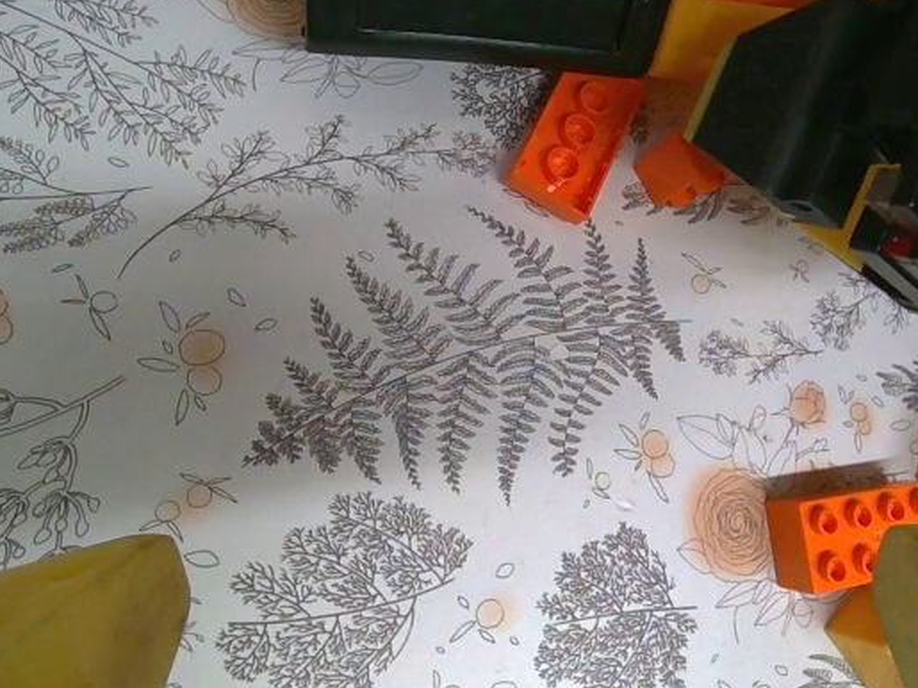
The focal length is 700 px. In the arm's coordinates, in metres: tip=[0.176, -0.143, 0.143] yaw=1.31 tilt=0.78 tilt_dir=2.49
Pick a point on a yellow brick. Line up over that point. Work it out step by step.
Yellow brick: at (852, 628)
Spot straight below the gripper: (375, 522)
Offset right in the picture: about 0.173 m
Offset up in the picture: about -0.042 m
Picture right, in the arm's axes = (cos(yaw), sin(yaw)) = (cos(1.31), sin(1.31)) = (0.258, 0.966)
Picture up, in the arm's axes = (-sin(yaw), cos(yaw)) = (-0.966, 0.258)
Move = offset right * picture right + offset up * picture up = 0.173 * (0.258, 0.966) + (-0.042) * (-0.966, 0.258) = (0.085, 0.156) m
New position = tip + move = (0.176, -0.143) + (0.085, 0.156) = (0.261, 0.013) m
Length of the move = sqrt(0.085^2 + 0.156^2) = 0.178 m
Lined up to begin with (within 0.02 m)? 0.178 >= 0.02, so no
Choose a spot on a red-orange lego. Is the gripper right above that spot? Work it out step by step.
Red-orange lego: at (564, 164)
Spot straight below the gripper: (375, 522)
Offset right in the picture: about 0.062 m
Offset up in the picture: about 0.124 m
Picture right, in the arm's axes = (cos(yaw), sin(yaw)) = (cos(1.31), sin(1.31)) = (0.258, 0.966)
Picture up, in the arm's axes = (-sin(yaw), cos(yaw)) = (-0.966, 0.258)
Move = offset right * picture right + offset up * picture up = 0.062 * (0.258, 0.966) + 0.124 * (-0.966, 0.258) = (-0.104, 0.092) m
New position = tip + move = (0.176, -0.143) + (-0.104, 0.092) = (0.072, -0.051) m
Length of the move = sqrt((-0.104)^2 + 0.092^2) = 0.139 m
Lined up (within 0.02 m)? 0.139 >= 0.02, so no
